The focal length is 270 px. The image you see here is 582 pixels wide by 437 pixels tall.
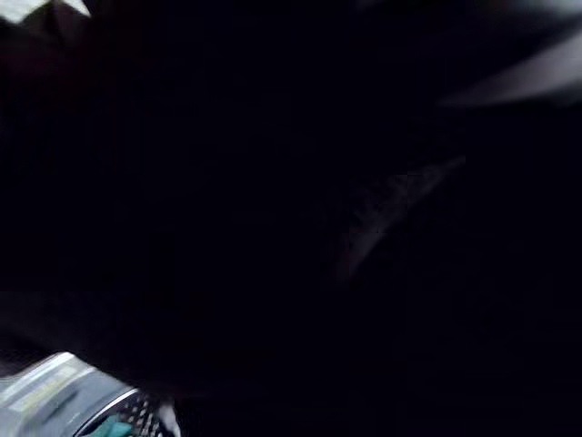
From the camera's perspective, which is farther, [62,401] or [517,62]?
[62,401]

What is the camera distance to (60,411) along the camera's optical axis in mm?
373

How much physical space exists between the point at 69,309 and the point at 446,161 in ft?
0.312

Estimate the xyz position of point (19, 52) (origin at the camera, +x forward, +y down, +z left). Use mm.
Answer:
(73, -48, 76)

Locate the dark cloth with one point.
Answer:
[291,219]

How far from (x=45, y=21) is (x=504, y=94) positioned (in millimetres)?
122

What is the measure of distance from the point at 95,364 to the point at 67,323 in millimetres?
12

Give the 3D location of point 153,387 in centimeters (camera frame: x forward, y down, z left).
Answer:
(6.2, 3.6, 3.3)

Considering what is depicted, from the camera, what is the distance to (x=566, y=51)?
0.179ft

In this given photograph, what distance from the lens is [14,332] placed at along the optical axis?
0.063 m

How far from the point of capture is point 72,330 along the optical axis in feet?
0.209

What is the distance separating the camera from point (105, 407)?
399 millimetres

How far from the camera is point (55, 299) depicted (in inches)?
2.54

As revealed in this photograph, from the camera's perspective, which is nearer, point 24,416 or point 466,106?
point 466,106

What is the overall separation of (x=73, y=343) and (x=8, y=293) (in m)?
0.018

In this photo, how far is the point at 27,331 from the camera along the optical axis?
0.062 metres

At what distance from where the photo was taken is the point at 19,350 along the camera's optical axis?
169 mm
